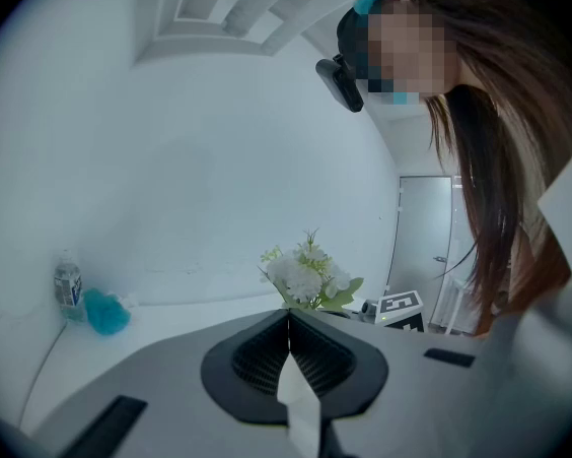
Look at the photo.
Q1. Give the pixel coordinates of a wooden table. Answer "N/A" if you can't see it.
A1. N/A

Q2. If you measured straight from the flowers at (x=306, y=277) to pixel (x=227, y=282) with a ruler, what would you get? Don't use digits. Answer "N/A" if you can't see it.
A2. Fifty centimetres

